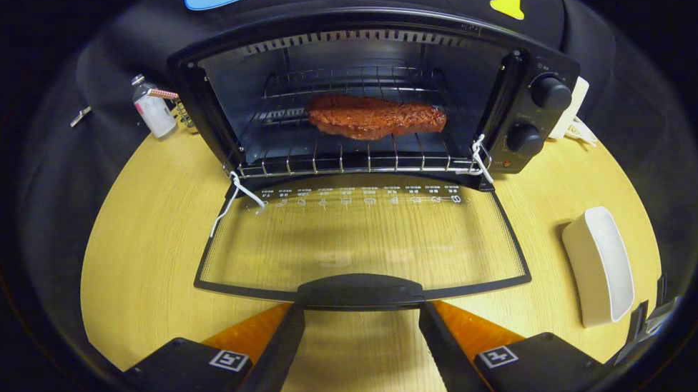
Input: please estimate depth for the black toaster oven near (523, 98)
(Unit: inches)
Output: 5.3 inches.
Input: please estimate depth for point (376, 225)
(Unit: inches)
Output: 8.1 inches.
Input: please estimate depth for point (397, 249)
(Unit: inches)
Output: 7.4 inches.
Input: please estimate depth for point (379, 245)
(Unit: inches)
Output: 7.6 inches.
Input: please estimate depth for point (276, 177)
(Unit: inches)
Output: 8.8 inches.
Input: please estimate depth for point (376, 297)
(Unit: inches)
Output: 5.4 inches.
